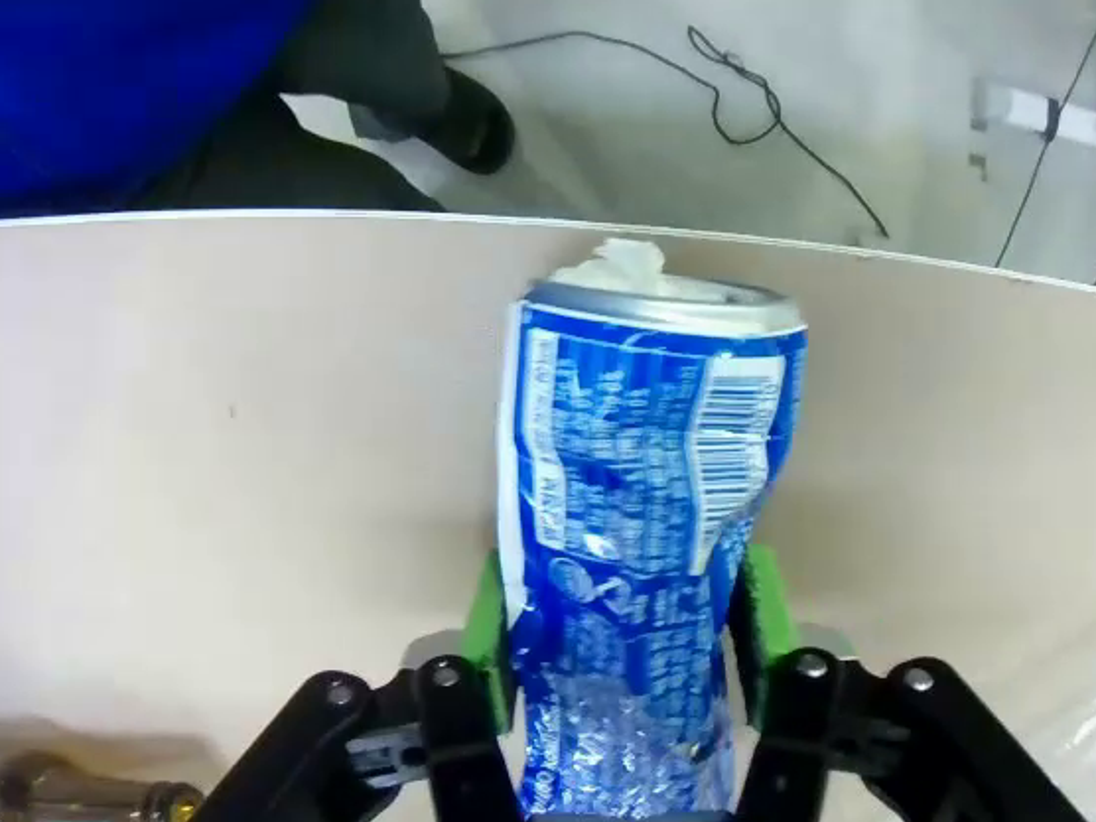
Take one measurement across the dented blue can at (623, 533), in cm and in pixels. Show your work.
True span ≈ 4.4 cm
Edge pixels: (498, 518), (746, 549)
Span in pixels = √((746 - 498)² + (549 - 518)²) = 250 px
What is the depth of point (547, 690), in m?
0.120
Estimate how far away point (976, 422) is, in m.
0.159
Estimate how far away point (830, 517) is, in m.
0.164
